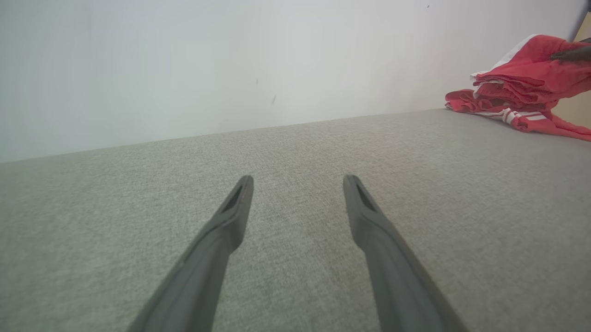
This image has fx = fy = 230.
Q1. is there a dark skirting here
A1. no

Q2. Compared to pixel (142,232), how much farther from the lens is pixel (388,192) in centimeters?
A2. 4.5 centimeters

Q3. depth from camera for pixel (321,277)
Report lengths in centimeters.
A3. 10.4 centimeters

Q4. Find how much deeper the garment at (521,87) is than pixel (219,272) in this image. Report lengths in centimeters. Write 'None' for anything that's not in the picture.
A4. 27.4 centimeters

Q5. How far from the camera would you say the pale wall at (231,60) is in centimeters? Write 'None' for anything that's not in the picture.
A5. 40.1 centimeters

